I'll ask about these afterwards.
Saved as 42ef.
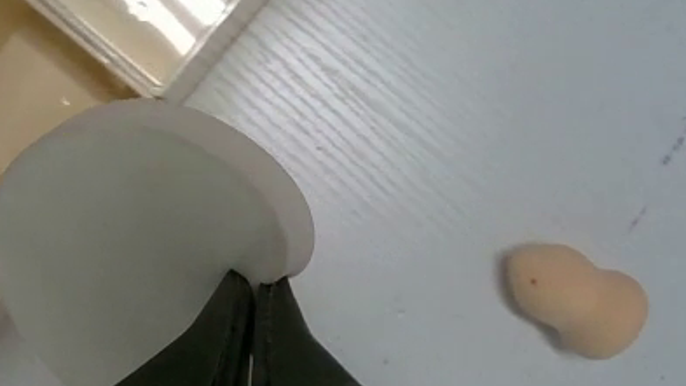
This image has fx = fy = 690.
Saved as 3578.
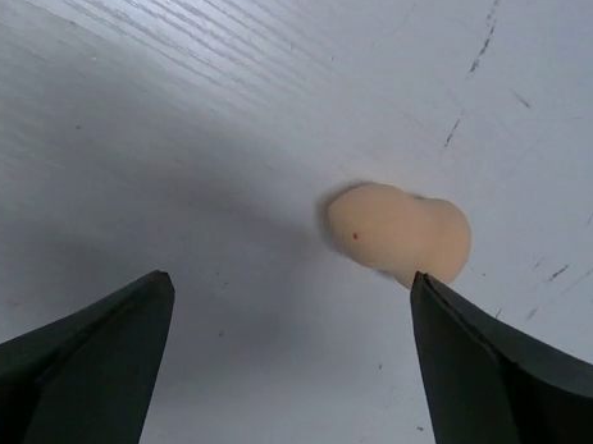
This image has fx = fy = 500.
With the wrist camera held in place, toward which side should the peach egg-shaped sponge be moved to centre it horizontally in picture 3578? left
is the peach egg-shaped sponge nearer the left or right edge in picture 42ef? right
